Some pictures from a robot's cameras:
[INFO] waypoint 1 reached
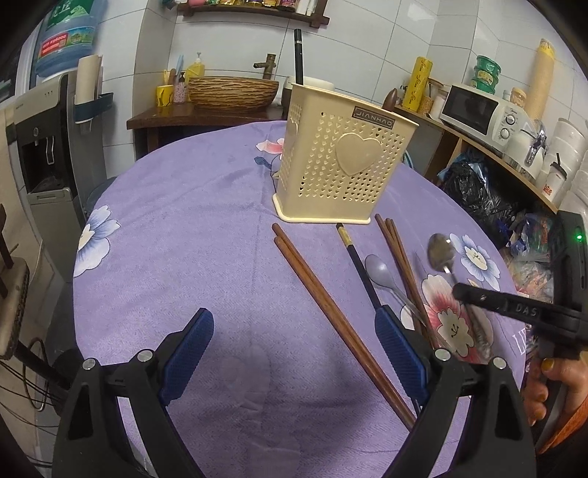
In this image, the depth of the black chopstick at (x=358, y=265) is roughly 23.4 cm.
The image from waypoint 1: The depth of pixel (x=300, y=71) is 19.5 cm.
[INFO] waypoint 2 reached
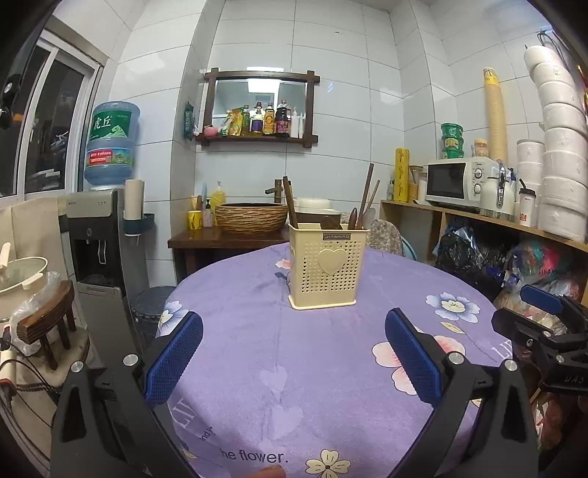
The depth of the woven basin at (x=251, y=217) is 101.8 cm.
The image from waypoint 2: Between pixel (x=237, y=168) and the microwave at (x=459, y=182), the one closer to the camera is the microwave at (x=459, y=182).
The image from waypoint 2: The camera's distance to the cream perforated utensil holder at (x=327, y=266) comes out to 40.5 cm.
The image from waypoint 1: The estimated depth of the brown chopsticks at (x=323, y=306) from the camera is 18.6 cm.
